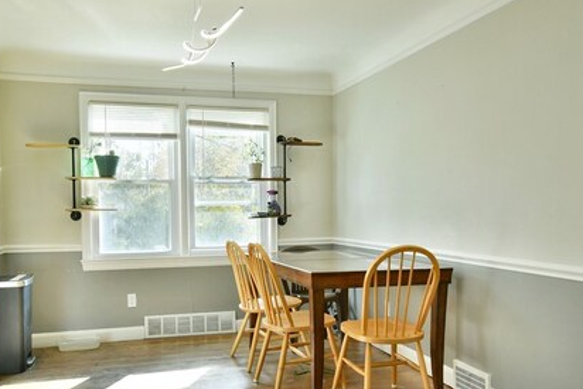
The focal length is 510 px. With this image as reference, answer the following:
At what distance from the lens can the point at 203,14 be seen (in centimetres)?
344

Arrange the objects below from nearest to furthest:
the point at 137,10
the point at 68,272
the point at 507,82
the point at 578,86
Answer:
1. the point at 578,86
2. the point at 507,82
3. the point at 137,10
4. the point at 68,272

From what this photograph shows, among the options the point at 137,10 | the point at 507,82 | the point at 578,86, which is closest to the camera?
the point at 578,86

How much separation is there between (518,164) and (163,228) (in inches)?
119

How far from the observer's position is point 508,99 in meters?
2.77

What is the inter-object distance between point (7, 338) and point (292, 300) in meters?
1.99

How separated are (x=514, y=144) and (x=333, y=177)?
244cm

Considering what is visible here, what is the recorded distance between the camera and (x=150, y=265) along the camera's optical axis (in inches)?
174

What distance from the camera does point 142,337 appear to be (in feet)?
14.5

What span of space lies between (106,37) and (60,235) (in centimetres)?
167

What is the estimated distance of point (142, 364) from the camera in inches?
145

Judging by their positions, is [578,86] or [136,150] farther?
[136,150]

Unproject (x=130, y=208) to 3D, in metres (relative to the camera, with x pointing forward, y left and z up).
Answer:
(4.46, 1.40, -0.13)

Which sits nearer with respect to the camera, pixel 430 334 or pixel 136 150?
pixel 430 334

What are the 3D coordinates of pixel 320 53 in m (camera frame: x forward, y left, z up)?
(4.30, -0.24, 1.16)

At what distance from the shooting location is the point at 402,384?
3216 mm

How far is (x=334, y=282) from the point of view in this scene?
287 cm

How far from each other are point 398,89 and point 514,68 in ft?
3.91

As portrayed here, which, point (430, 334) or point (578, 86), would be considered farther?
point (430, 334)

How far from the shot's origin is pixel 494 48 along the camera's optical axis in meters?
2.89

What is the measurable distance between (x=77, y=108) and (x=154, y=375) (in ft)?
7.74

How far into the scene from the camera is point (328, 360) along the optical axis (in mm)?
3727

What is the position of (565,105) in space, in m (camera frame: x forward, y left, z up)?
(2.41, -1.28, 0.41)
